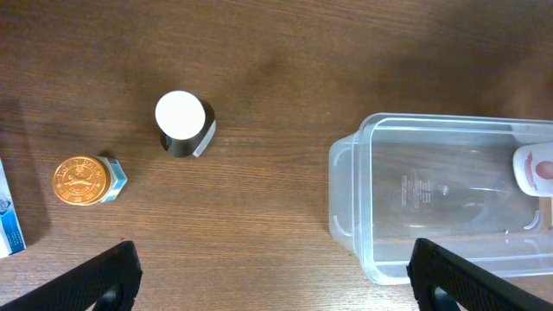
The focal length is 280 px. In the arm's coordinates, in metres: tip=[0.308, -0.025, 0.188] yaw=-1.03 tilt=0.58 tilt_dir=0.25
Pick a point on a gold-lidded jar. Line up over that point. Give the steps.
Gold-lidded jar: at (81, 182)
Going straight down, the gripper lands at: (240, 206)
Error right in the image: about -0.127 m
Error up in the image: about 0.022 m
Image right, in the arm's axes = (cos(yaw), sin(yaw)) = (cos(-1.03), sin(-1.03)) = (0.515, -0.857)
Image up, in the arm's axes = (-sin(yaw), cos(yaw)) = (0.857, 0.515)
Move = error right * image right + error up * image up = -0.127 * (0.515, -0.857) + 0.022 * (0.857, 0.515) = (-0.047, 0.120) m
New position = tip + move = (0.308, -0.025) + (-0.047, 0.120) = (0.261, 0.095) m
Distance to move = sqrt((-0.047)^2 + 0.120^2) = 0.129 m
Already lined up (within 0.02 m)? 0.129 >= 0.02, so no
